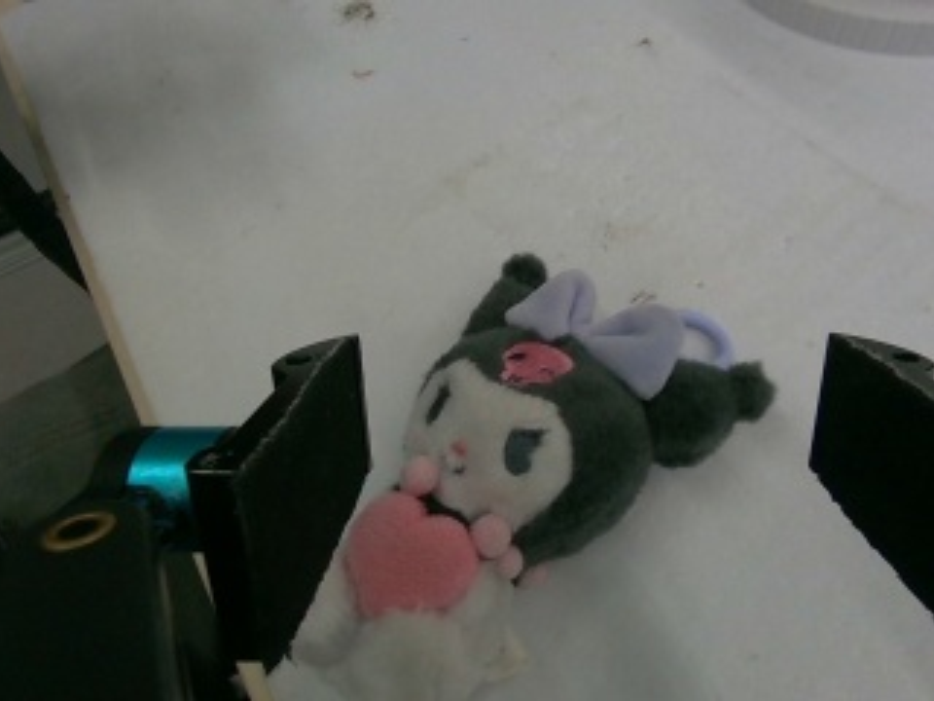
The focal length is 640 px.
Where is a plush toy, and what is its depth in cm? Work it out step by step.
Location: (564, 401)
Edge pixels: (323, 664), (663, 307)
Span in pixels = sqrt((663 - 323)^2 + (664 - 307)^2) = 493 px
Actual span: about 11.6 cm
Depth = focal length * actual span / span in pixels = 640 * 11.6 / 493 = 15.1 cm
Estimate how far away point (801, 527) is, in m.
0.175
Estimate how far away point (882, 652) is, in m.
0.157
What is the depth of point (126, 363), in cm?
23.7
